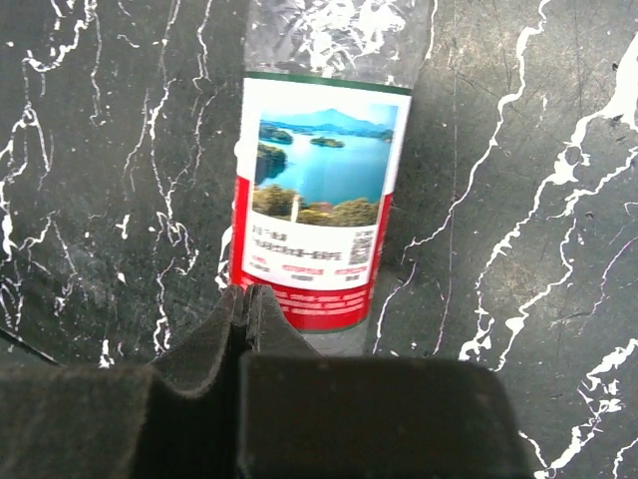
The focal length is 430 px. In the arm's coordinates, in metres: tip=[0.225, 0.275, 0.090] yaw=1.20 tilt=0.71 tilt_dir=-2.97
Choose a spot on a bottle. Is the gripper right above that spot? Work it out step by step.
Bottle: pixel (333, 50)
Spot straight below the gripper: (313, 238)
Error right in the image ≈ 0.007 m
Error up in the image ≈ 0.086 m
Image right, in the arm's axes = (cos(yaw), sin(yaw)) = (cos(1.20), sin(1.20)) = (0.362, 0.932)
Image up, in the arm's axes = (-sin(yaw), cos(yaw)) = (-0.932, 0.362)
Move = error right * image right + error up * image up = 0.007 * (0.362, 0.932) + 0.086 * (-0.932, 0.362) = (-0.078, 0.038) m
Target = tip + move = (0.225, 0.275) + (-0.078, 0.038) = (0.147, 0.313) m
Distance to move = sqrt((-0.078)^2 + 0.038^2) = 0.087 m
Lined up (within 0.02 m)? 0.087 >= 0.02, so no
